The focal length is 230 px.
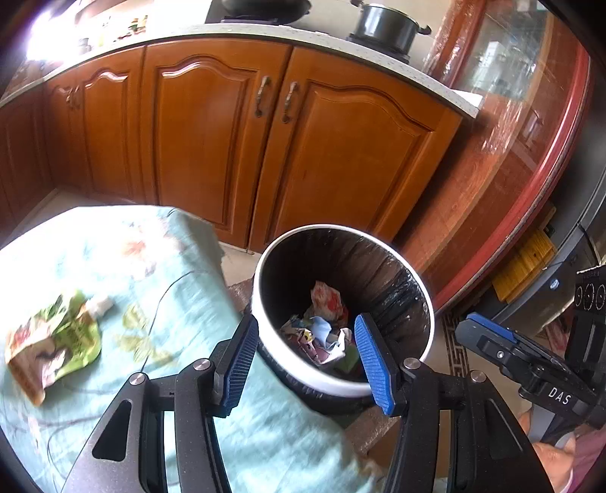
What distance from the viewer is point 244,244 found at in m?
0.821

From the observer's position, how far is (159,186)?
2.244ft

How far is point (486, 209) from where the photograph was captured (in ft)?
1.470

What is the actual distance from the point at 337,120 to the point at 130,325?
0.568 metres

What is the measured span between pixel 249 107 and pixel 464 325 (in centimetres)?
61.0

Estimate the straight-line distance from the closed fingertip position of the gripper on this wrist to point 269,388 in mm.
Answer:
77

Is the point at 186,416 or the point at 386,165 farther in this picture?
the point at 386,165

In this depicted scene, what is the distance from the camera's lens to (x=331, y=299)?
324 millimetres

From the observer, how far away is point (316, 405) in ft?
0.579

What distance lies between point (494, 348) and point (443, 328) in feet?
3.317

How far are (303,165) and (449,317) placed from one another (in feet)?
3.202

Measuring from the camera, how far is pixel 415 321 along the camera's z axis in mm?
253

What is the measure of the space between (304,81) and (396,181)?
0.354 metres

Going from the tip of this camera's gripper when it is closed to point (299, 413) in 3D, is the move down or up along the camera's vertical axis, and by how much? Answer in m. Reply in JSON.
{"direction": "down", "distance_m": 0.085}

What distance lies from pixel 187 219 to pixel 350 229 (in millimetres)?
220

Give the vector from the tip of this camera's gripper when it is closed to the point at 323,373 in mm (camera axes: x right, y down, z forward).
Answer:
(13, 48, 28)

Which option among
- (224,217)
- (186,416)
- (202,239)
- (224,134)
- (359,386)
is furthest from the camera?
(224,217)

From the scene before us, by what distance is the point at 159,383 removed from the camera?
0.219 ft

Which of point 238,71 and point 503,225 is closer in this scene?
point 503,225

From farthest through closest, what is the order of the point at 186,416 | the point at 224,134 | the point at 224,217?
the point at 224,217 → the point at 224,134 → the point at 186,416

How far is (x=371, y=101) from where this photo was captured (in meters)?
0.448

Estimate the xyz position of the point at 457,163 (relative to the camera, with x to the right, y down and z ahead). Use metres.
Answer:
(0.451, -0.286, 0.552)

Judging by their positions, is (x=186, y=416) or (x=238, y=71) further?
(x=238, y=71)

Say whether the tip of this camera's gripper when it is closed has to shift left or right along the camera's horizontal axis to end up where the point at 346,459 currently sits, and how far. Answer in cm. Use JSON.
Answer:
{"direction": "right", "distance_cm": 3.3}

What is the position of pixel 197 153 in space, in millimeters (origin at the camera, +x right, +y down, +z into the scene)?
(-318, -313, 592)

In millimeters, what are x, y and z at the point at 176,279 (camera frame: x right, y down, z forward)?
(-123, 19, 199)

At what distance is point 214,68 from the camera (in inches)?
16.31
